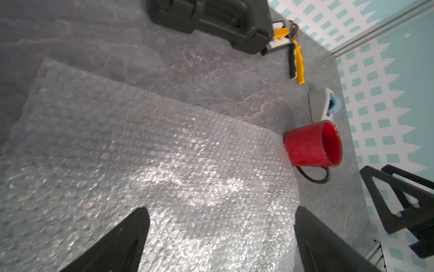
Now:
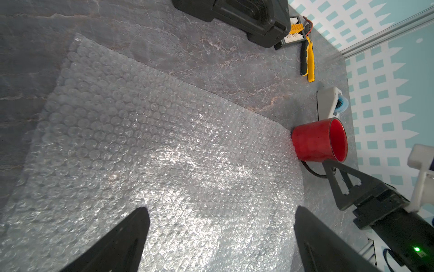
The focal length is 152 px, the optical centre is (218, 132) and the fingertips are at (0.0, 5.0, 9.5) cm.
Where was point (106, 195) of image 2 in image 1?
[81, 225]
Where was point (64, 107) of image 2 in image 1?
[31, 136]
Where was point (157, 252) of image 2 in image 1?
out of view
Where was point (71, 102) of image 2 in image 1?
[39, 130]
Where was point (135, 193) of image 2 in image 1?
[114, 220]
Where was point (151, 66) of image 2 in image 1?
[129, 83]
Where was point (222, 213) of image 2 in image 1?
[212, 231]
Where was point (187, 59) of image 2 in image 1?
[167, 73]
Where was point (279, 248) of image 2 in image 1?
[277, 263]
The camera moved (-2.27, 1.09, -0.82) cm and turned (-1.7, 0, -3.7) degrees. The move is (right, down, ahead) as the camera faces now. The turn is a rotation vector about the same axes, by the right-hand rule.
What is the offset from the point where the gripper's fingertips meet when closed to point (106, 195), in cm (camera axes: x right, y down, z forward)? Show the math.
In image 1: (81, 225)
Lens distortion: small
Corrected for the turn = (81, 225) rotated by (1.7, 0, 3.7) degrees = (78, 210)
Parallax in x = 78 - 106 = -28 px
Pixels from centre = 78 - 218 = -140 px
Depth = (focal length * move right - pixels from centre * move ahead) / parallax = (152 * (-2.27) - (-140) * (-0.82)) / (-28) = (-345.04 - 114.8) / (-28) = -459.84 / (-28) = 16.4 cm
Right of the camera ~ -12.1 cm
Down from the camera ~ 6.3 cm
Offset = (right, down, depth) - fingertips = (-12.1, 6.3, 16.4) - (0.0, 5.0, 9.5) = (-12.1, 1.3, 6.9) cm
Between the fingers? no
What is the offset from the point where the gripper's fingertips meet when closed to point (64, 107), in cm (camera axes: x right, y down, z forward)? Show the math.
In image 1: (31, 136)
Lens distortion: small
Corrected for the turn = (31, 136) rotated by (1.7, 0, 3.7) degrees = (31, 119)
Parallax in x = 31 - 64 = -33 px
Pixels from centre = 31 - 218 = -187 px
Depth = (focal length * move right - pixels from centre * move ahead) / parallax = (152 * (-2.27) - (-187) * (-0.82)) / (-33) = (-345.04 - 153.34) / (-33) = -498.38 / (-33) = 15.1 cm
Right of the camera ~ -15.3 cm
Down from the camera ~ -2.3 cm
Offset = (right, down, depth) - fingertips = (-15.3, -2.3, 15.1) - (0.0, 5.0, 9.5) = (-15.3, -7.3, 5.6) cm
Between the fingers? no
